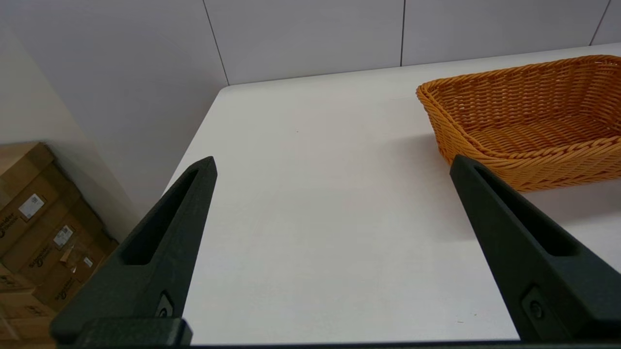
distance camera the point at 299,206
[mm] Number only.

406

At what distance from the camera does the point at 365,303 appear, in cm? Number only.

30.3

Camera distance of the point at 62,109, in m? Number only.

0.726

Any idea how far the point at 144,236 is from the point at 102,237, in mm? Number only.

1143

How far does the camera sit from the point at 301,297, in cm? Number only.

31.4

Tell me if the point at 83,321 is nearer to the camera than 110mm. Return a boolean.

True

